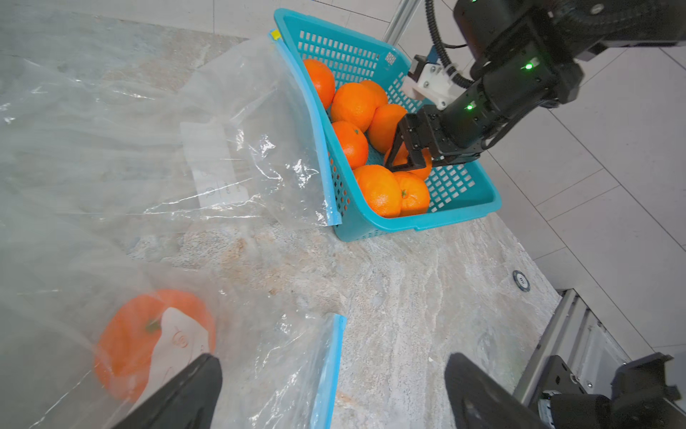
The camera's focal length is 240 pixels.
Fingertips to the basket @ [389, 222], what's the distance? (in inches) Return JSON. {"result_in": 6.4}
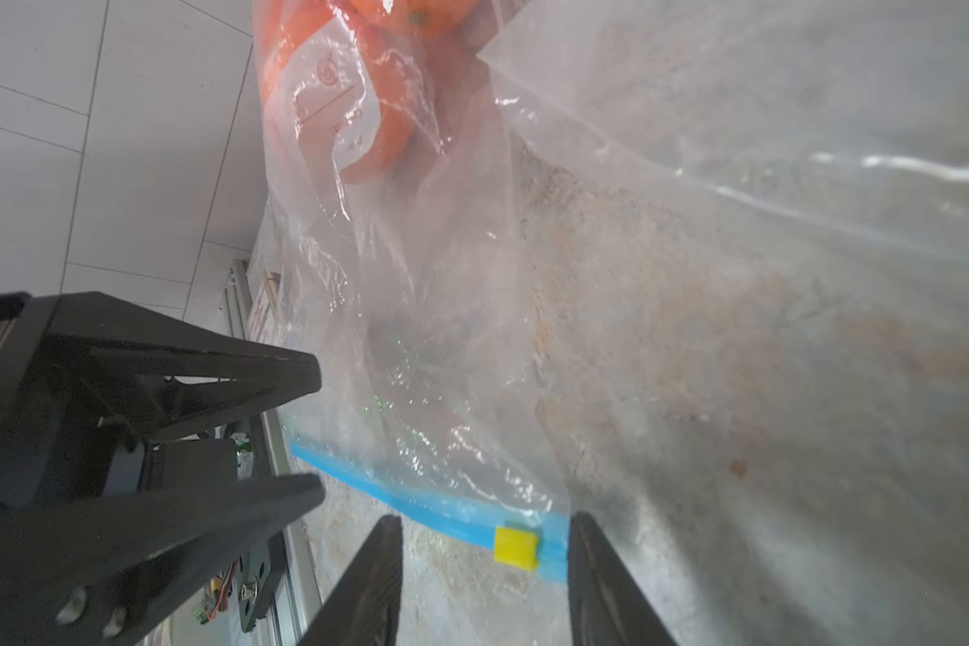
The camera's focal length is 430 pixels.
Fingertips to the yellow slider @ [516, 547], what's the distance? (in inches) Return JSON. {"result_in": 2.0}
